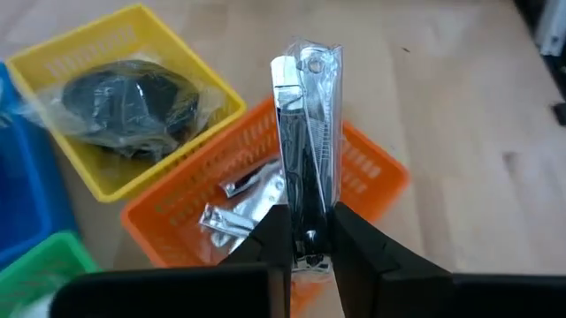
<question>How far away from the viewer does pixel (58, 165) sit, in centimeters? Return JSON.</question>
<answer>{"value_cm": 23.6}</answer>
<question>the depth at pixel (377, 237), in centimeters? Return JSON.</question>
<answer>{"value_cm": 7.6}</answer>
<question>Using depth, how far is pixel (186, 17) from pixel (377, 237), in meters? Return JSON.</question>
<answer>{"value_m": 0.351}</answer>
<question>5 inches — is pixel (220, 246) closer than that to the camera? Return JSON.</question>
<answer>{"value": false}</answer>
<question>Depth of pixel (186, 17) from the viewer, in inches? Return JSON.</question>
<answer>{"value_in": 13.2}</answer>
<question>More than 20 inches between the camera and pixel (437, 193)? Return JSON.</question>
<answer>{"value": false}</answer>
